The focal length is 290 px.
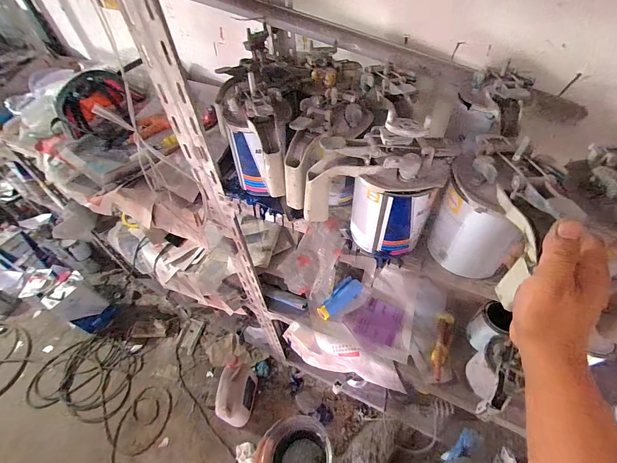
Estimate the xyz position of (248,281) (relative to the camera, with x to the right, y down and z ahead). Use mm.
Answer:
(-175, 146, 849)

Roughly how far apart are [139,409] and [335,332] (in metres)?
1.072

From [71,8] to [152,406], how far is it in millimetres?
1560

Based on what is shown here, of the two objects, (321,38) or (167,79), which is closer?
(167,79)

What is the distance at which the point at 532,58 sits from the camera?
1.725 feet

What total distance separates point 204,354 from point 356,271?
0.977 m

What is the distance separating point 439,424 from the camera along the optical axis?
3.716 ft

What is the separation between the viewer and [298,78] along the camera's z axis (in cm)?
53.0

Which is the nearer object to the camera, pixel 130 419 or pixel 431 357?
pixel 431 357

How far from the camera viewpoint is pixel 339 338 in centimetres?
86.4

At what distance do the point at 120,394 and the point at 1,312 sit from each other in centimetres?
86.9

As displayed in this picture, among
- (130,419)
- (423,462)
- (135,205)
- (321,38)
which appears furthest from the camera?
(130,419)

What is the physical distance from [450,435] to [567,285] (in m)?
1.206

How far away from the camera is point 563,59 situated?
0.508 metres

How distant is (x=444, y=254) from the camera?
1.323 feet

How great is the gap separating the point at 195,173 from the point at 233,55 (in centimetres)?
46.3

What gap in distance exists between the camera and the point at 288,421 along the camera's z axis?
0.414 m

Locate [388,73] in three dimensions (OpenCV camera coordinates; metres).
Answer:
(0.135, -0.267, 0.491)

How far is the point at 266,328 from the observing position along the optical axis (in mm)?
1100

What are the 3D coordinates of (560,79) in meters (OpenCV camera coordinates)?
(0.459, -0.278, 0.530)

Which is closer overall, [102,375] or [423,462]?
[423,462]

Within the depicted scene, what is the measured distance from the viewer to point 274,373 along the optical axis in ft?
4.569

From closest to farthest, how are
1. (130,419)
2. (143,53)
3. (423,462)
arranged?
(143,53) < (423,462) < (130,419)
